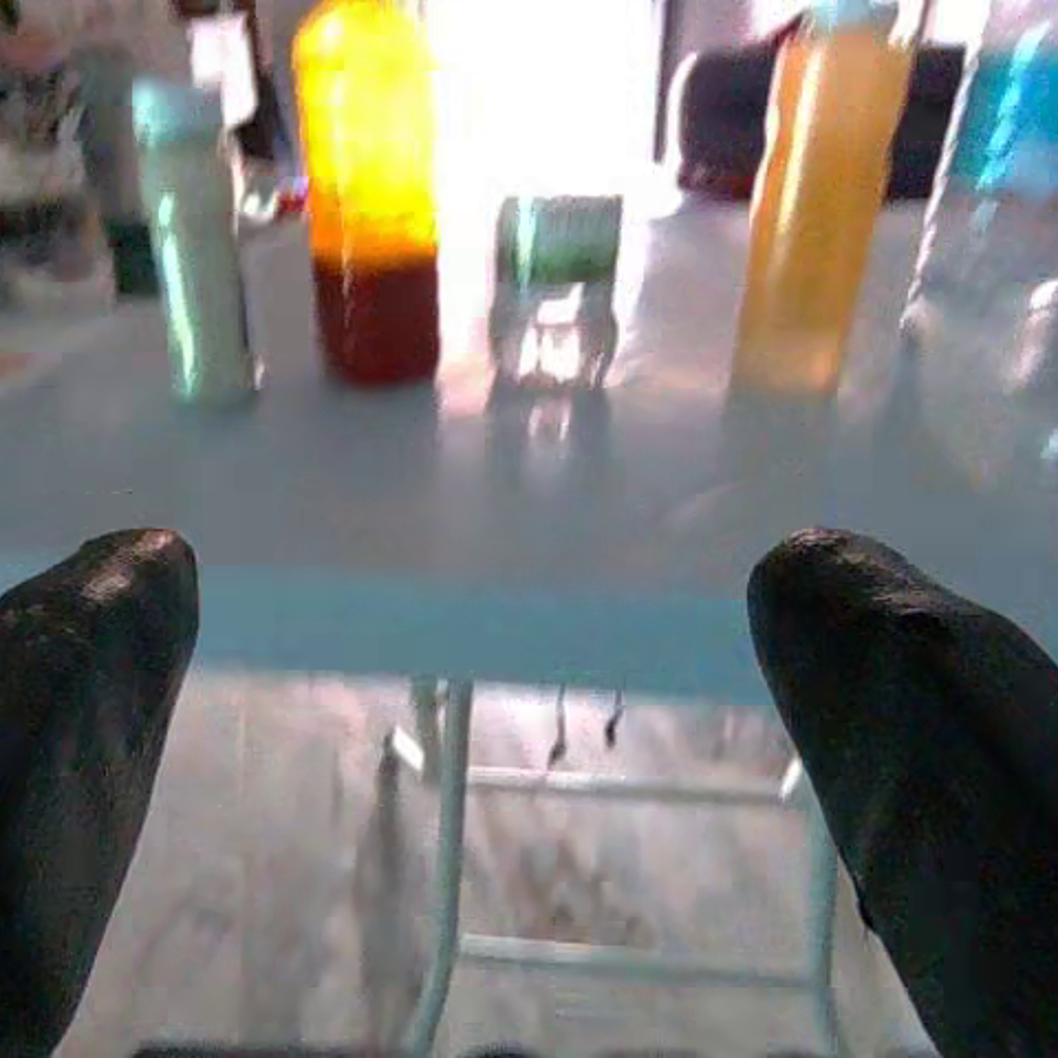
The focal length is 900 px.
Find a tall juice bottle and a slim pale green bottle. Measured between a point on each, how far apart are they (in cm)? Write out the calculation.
Tall juice bottle: at (366, 188), depth ≈ 37.4 cm
Slim pale green bottle: at (190, 245), depth ≈ 37.6 cm
Difference across the image ≈ 7.8 cm
Depth difference = 37.6 − 37.4 = 0.2 cm
Total distance = √(difference across the image² + depth difference²) = √(7.8² + 0.2²) = 7.8 cm
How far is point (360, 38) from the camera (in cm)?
34.8
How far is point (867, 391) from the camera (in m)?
0.408
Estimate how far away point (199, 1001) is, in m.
0.930
